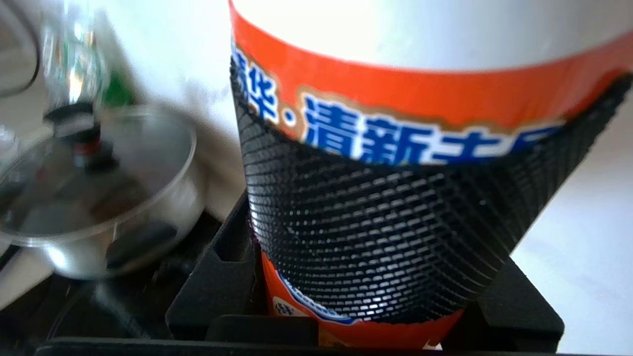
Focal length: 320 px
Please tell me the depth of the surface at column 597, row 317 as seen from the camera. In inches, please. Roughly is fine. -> 11 inches
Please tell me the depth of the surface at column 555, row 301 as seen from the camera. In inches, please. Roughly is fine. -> 12 inches
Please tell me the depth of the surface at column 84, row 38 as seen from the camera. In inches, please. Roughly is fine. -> 19 inches
